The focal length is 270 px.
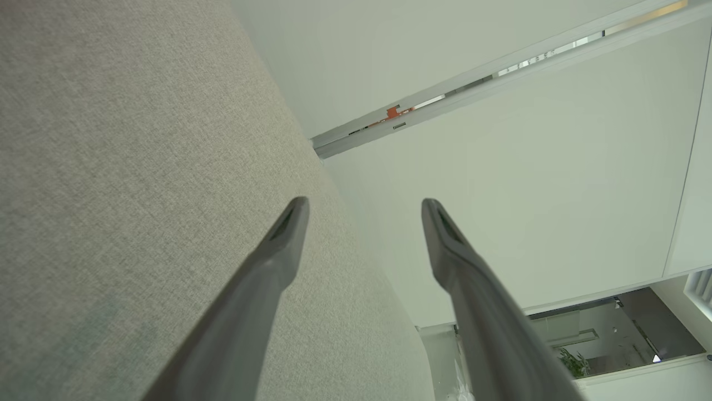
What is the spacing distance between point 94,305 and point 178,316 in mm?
44

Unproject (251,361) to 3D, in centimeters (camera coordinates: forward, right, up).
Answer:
(6.2, -2.4, -3.9)

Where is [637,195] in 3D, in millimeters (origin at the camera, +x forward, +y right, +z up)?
(787, 855, -10)

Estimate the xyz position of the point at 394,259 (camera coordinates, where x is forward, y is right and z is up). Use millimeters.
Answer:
(1019, 147, -254)

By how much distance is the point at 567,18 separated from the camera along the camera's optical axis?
568 mm

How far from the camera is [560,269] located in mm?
984

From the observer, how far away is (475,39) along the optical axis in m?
0.60

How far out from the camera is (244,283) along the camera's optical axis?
0.219ft

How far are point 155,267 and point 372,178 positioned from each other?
2.291 feet

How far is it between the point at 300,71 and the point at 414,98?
294mm

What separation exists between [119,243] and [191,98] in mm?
131

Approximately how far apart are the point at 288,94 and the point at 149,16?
50.9 centimetres

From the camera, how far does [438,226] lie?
0.09 meters

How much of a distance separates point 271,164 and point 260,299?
9.64 inches

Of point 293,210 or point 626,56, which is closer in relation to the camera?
point 293,210

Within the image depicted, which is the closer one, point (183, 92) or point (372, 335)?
point (183, 92)

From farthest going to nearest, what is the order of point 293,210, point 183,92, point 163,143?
point 183,92, point 163,143, point 293,210

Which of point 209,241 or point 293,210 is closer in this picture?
point 293,210

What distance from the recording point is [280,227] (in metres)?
0.09

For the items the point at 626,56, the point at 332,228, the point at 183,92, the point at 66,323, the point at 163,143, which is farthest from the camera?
the point at 626,56

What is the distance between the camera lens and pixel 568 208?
0.83 meters

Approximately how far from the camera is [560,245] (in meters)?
0.92

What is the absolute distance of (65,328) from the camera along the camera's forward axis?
11.5cm
